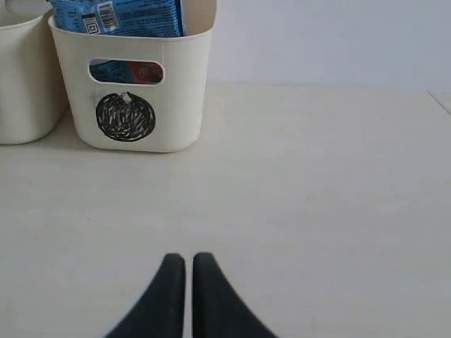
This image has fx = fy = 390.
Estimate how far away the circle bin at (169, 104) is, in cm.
43.2
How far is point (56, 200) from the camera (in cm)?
40.4
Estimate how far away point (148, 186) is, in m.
0.426
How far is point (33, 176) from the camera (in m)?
0.435
